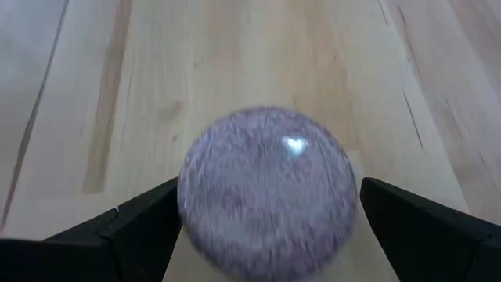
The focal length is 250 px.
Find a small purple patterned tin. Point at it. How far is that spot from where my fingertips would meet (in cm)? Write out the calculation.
Where the fingertips would meet: at (276, 188), depth: about 11.0 cm
Small purple patterned tin: at (266, 195), depth: about 8.2 cm
Forward = object depth - fingertip depth = 8.2 - 11.0 = -2.8 cm
Right of the fingertips: about -0.6 cm
Down from the fingertips: about -0.2 cm
Total distance = sqrt(forward^2 + right^2 + down^2) = sqrt((-2.8)^2 + (-0.6)^2 + (-0.2)^2) = 2.9 cm
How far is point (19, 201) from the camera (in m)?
0.133
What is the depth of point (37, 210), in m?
0.131
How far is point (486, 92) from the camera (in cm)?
17.0
